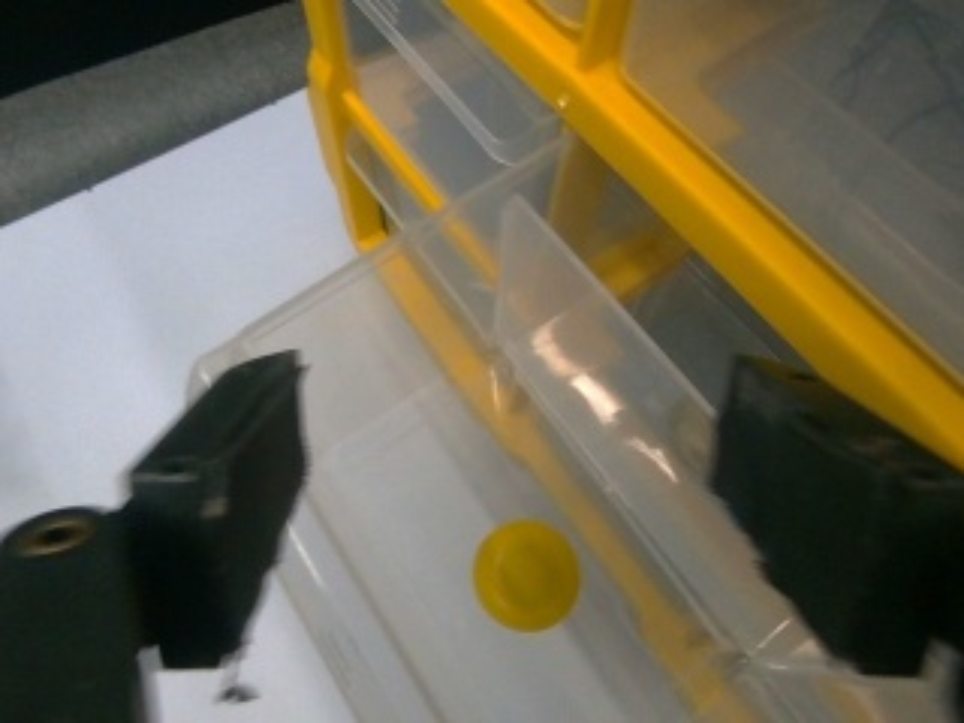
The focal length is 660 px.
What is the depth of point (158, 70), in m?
1.252
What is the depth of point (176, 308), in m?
0.353
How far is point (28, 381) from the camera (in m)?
0.335
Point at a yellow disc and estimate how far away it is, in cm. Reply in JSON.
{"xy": [522, 564], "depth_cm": 17.6}
